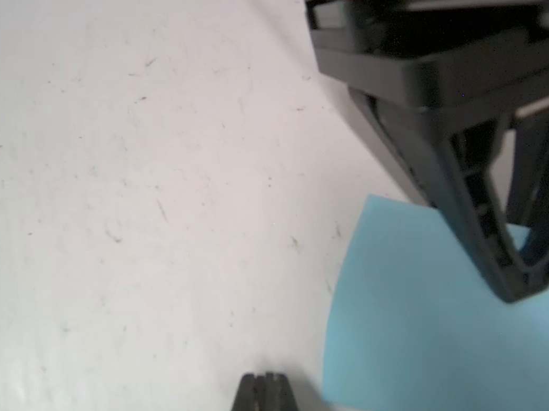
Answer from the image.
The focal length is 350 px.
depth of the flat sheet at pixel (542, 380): 10.9 cm
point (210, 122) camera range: 15.0 cm
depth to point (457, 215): 9.0 cm
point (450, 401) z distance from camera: 10.5 cm
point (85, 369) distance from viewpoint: 10.1 cm
